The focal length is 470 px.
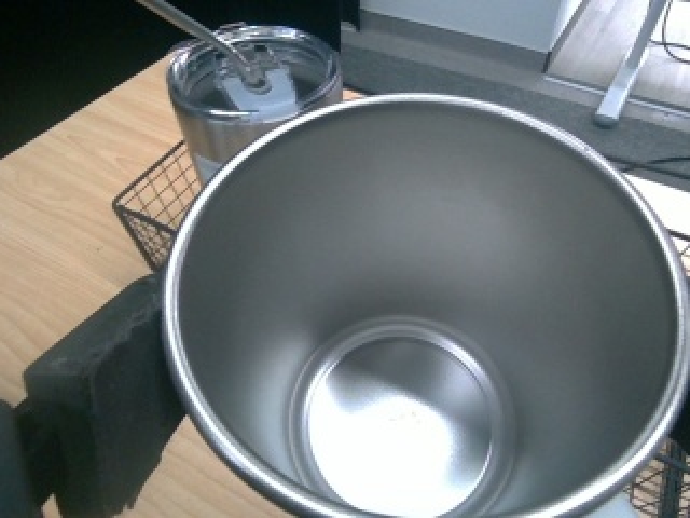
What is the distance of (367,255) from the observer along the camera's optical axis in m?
0.114

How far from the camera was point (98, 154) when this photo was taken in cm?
47.5

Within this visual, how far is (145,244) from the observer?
1.125 ft

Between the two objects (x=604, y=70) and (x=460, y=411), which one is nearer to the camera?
(x=460, y=411)

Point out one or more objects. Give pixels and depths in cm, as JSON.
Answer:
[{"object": "cup", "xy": [516, 236], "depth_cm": 9.9}]

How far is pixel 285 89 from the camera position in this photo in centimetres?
23.5

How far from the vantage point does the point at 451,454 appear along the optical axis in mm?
105

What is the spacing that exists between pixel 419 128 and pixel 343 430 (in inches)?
2.77

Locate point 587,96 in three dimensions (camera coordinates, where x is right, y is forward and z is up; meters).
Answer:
(0.822, 1.537, 0.552)

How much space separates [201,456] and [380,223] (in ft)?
0.766

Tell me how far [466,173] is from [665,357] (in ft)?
0.166

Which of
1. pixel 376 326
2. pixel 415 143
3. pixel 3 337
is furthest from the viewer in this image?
pixel 3 337

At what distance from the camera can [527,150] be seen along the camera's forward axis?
91 millimetres

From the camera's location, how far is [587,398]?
85 millimetres

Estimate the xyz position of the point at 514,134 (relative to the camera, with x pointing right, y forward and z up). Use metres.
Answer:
(0.034, 0.091, 0.025)

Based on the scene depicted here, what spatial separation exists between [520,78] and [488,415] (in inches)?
69.28

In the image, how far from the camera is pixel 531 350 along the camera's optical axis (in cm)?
10.1

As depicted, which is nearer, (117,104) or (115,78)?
(117,104)
